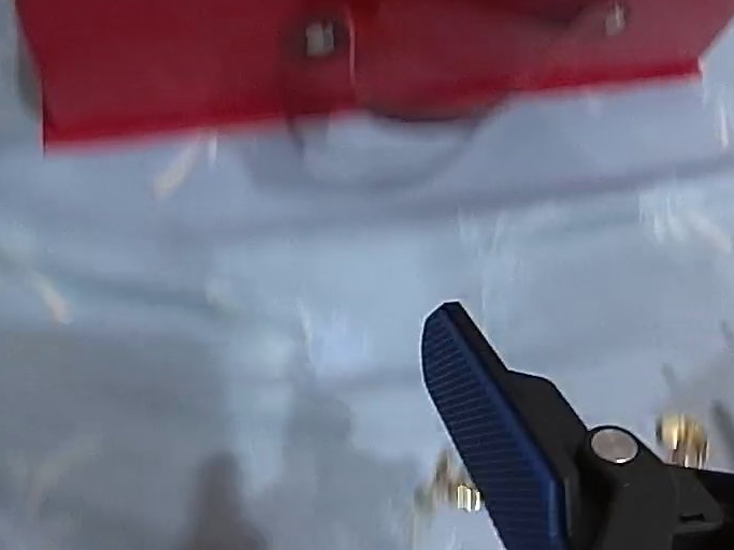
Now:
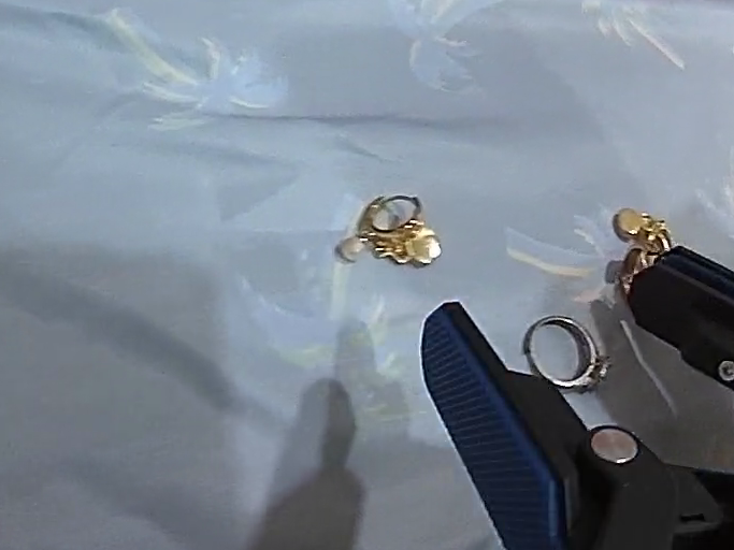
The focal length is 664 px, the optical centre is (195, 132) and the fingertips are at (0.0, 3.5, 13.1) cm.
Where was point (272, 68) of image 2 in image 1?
[358, 327]
